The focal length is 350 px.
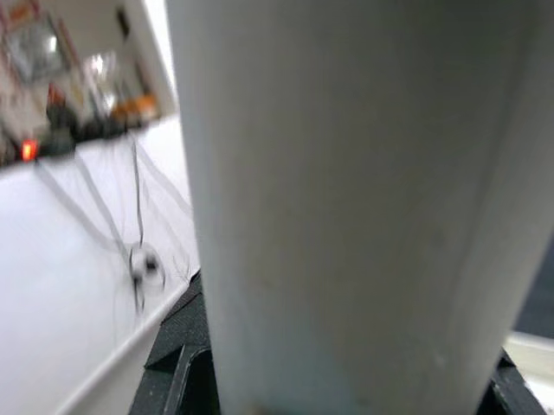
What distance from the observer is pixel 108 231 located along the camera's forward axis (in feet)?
3.98

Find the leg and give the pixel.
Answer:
(346, 207)

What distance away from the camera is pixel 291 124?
0.141 ft

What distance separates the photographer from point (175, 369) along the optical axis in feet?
0.21

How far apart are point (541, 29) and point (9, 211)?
47.27 inches

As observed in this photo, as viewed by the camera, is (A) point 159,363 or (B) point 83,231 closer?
(A) point 159,363

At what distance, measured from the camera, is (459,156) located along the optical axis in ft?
0.14

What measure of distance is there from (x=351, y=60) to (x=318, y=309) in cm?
3.4

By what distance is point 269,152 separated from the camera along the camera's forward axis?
45 millimetres

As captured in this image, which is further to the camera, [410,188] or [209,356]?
[209,356]

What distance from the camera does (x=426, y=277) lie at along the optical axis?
0.154 ft

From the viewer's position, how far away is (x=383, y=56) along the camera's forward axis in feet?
0.12

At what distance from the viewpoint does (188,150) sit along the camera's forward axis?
54 mm

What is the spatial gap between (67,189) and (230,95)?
1.24 m

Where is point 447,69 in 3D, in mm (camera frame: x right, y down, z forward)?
(18, -15, 38)

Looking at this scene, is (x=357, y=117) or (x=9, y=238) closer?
(x=357, y=117)

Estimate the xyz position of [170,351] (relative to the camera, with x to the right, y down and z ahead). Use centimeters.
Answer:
(-2.2, 2.9, 6.8)

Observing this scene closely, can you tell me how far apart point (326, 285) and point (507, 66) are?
0.112ft
